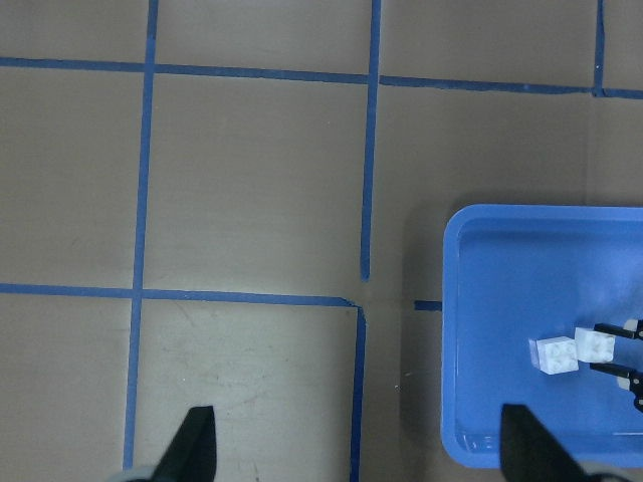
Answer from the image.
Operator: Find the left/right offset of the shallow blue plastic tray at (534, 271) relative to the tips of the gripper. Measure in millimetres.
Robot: right: 212 mm
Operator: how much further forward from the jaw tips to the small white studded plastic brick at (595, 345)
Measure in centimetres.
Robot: 31 cm
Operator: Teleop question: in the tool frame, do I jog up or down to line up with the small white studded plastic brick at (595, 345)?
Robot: down
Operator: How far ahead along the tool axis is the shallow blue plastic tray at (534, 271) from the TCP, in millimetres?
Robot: 345 mm
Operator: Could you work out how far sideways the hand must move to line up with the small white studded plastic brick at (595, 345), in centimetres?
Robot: right: 27 cm
